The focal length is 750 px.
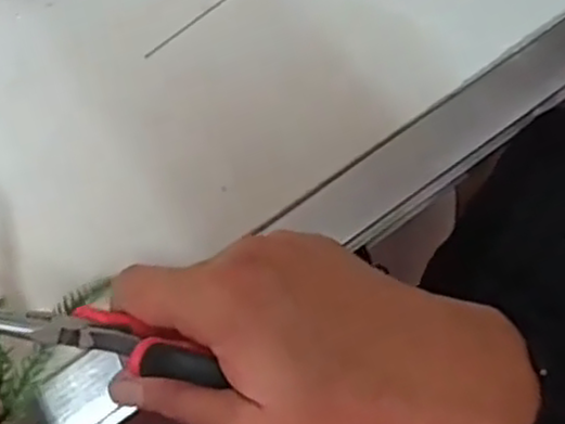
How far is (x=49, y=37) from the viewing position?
1.240 ft

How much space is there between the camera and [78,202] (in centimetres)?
36.4

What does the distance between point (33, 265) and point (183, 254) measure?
73mm

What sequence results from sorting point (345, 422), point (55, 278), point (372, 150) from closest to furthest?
point (345, 422), point (55, 278), point (372, 150)

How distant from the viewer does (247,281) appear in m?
0.257

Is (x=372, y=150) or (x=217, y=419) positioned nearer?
(x=217, y=419)

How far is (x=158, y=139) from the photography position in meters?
0.377

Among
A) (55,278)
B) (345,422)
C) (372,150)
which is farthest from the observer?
(372,150)

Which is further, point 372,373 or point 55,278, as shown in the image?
point 55,278

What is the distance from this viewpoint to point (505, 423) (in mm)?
253

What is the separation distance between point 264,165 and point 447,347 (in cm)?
15.7

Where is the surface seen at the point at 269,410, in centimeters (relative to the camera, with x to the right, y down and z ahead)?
(-0.5, 6.2, 24.3)

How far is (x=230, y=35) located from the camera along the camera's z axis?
0.395 m

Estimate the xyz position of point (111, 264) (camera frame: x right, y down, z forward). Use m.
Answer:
(-0.083, 0.025, 0.358)

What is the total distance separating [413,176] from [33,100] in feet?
0.650

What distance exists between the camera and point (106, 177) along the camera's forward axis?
1.211 ft

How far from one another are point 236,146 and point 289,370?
0.538ft

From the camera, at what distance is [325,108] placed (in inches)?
15.49

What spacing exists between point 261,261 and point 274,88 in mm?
153

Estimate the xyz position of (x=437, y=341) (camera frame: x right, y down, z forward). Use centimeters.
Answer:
(4.9, 4.1, 25.4)

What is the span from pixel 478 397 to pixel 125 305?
124mm

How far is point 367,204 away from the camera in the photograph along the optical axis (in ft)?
1.275
